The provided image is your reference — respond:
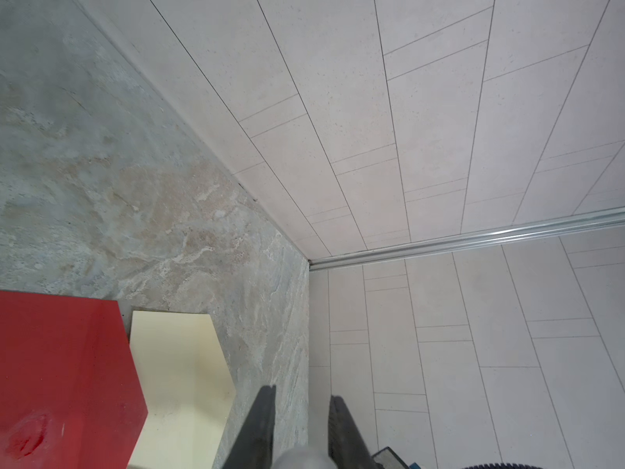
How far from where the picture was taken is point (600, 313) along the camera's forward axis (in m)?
0.65

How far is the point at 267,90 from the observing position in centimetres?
43.7

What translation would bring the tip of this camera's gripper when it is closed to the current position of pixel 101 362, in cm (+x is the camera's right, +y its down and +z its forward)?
(-21.2, 6.8, 15.8)

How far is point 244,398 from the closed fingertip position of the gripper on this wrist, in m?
0.45

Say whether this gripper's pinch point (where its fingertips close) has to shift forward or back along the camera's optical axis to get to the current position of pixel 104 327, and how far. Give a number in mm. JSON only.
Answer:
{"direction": "forward", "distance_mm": 169}

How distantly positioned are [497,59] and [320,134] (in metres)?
0.27

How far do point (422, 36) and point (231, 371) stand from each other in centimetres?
55.6

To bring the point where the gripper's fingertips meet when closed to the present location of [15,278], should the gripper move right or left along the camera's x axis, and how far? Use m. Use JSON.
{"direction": "left", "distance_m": 0.252}

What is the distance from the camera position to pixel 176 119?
0.43 metres

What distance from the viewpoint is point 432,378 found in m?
0.69

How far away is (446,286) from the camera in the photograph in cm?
77.9

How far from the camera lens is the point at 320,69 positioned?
0.41 metres

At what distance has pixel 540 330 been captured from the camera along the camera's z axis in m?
0.67

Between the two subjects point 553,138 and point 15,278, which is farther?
point 553,138

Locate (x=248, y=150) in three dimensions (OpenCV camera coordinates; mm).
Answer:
(-134, -158, 535)

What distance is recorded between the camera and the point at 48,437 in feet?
0.66

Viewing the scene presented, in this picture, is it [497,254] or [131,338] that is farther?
[497,254]

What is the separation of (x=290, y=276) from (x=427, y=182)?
40.8cm

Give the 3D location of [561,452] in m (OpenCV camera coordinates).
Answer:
(0.518, 0.425, 0.563)

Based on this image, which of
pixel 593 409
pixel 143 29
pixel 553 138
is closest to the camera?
pixel 143 29

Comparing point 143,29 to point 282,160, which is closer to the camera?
point 143,29

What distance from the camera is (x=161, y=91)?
42.3 cm

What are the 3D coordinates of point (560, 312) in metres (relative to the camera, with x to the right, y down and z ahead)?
(0.593, 0.176, 0.668)

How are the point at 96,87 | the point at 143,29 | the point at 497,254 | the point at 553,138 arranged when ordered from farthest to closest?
the point at 497,254
the point at 553,138
the point at 143,29
the point at 96,87

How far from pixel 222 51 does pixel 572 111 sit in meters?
0.56

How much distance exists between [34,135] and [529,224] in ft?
3.23

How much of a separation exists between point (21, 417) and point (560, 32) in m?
0.70
